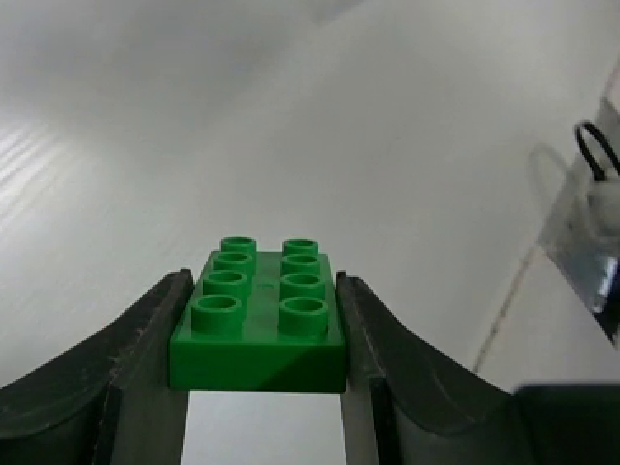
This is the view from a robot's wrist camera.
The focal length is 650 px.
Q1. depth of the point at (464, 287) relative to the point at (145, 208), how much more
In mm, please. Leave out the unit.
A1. 139

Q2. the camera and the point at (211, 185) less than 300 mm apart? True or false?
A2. False

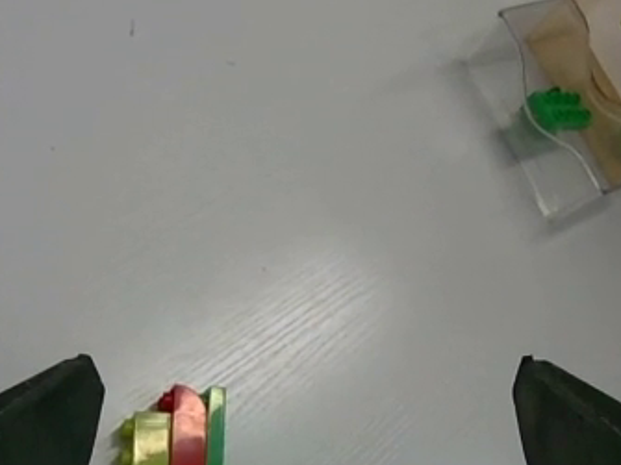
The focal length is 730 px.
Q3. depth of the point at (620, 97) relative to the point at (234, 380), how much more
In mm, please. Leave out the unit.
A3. 203

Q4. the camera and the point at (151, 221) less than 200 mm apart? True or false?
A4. False

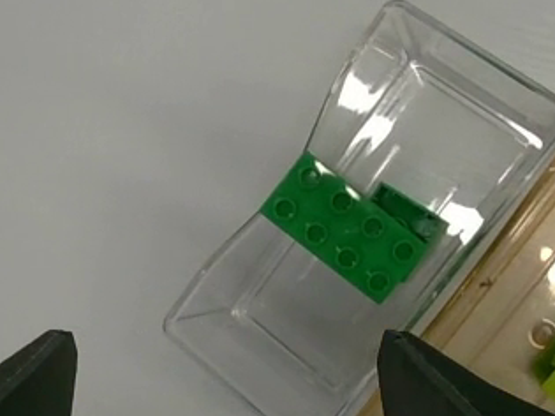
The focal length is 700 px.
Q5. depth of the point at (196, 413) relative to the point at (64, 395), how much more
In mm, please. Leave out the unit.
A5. 208

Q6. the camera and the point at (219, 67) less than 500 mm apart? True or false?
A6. True

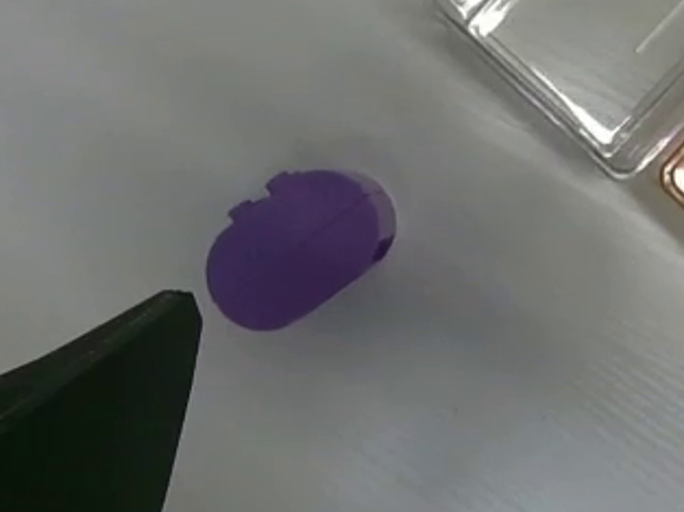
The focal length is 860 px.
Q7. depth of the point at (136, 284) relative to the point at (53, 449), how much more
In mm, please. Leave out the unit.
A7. 228

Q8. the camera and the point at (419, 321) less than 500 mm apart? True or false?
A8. True

